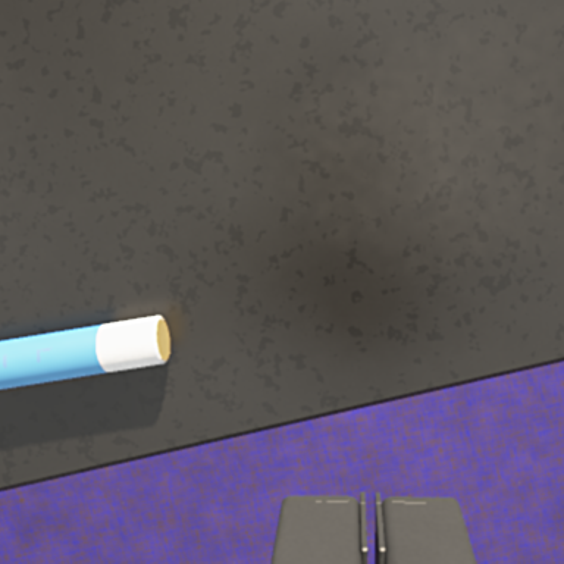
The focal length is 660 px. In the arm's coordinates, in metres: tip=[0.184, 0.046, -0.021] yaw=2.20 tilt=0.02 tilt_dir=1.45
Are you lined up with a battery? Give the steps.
Battery: pixel (65, 354)
Spot straight below the gripper: (360, 405)
Error right in the image ≈ -0.066 m
Error up in the image ≈ 0.017 m
Image right, in the arm's axes = (cos(yaw), sin(yaw)) = (cos(2.20), sin(2.20)) = (-0.589, 0.808)
Image up, in the arm's axes = (-sin(yaw), cos(yaw)) = (-0.808, -0.589)
Move = error right × image right + error up × image up = -0.066 × (-0.589, 0.808) + 0.017 × (-0.808, -0.589) = (0.025, -0.063) m
Target = tip + move = (0.184, 0.046) + (0.025, -0.063) = (0.209, -0.017) m
Length of the move = √(0.025² + (-0.063)²) = 0.068 m
Lined up (within 0.02 m)? 0.068 ≥ 0.02, so no
